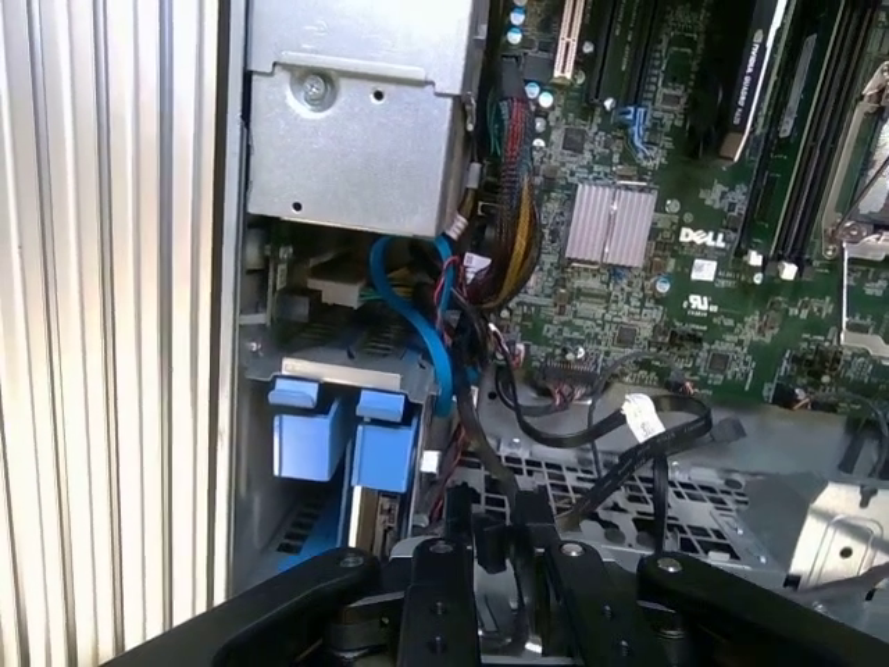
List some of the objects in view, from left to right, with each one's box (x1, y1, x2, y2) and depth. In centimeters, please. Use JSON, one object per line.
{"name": "silver metal power supply", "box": [247, 0, 488, 236], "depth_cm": 16.7}
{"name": "black cable bundle", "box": [457, 353, 713, 550], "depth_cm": 19.1}
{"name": "green motherboard", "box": [500, 0, 889, 402], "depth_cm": 31.6}

